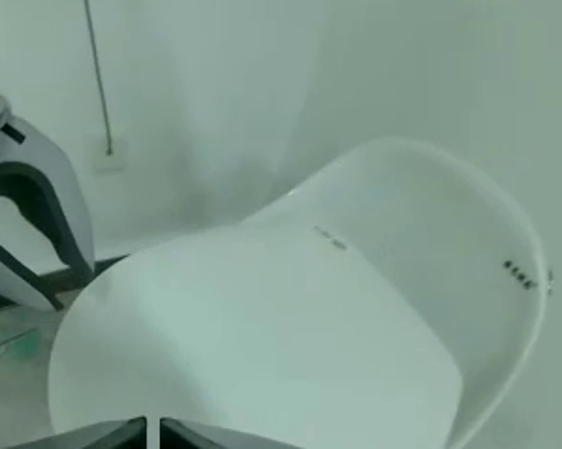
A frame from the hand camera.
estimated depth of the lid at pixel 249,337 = 27.3 centimeters
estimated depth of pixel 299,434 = 21.8 centimeters
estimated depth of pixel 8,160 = 10.7 centimeters
